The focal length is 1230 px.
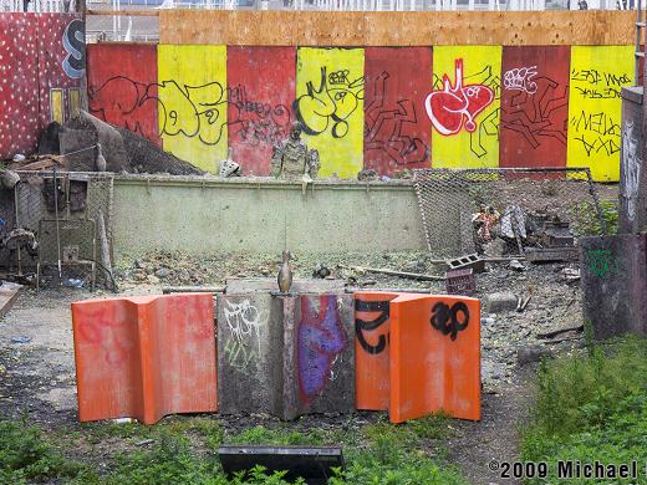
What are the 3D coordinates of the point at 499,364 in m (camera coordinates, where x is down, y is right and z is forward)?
(1.40, 2.01, 14.05)

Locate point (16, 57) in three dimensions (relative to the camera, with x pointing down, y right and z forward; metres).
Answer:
(-3.59, -5.95, 23.94)

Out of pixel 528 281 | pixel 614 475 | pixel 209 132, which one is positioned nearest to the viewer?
pixel 614 475

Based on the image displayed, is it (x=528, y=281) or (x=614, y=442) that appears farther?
(x=528, y=281)

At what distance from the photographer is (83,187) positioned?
17532 mm

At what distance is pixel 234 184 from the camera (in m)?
18.9

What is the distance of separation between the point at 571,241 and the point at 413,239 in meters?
2.40

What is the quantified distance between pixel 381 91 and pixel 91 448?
16079 mm

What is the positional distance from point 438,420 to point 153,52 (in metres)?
16.1

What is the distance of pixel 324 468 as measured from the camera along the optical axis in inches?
392

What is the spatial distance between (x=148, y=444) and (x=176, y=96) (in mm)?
15851

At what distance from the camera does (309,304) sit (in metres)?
12.2

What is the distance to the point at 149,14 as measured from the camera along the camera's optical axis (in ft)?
94.3

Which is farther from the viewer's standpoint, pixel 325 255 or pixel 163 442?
pixel 325 255

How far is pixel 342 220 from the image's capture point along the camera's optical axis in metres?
18.9

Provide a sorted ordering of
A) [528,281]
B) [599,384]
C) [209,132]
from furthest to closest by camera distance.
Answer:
[209,132]
[528,281]
[599,384]

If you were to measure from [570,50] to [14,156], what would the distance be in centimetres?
1174

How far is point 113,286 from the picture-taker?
17213 mm

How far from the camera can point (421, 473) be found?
9702 millimetres

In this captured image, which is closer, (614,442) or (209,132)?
(614,442)

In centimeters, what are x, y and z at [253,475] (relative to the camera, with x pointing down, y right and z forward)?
(189, -57, 997)

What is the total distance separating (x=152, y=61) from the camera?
26.4 meters

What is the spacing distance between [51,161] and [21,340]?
7.36 metres
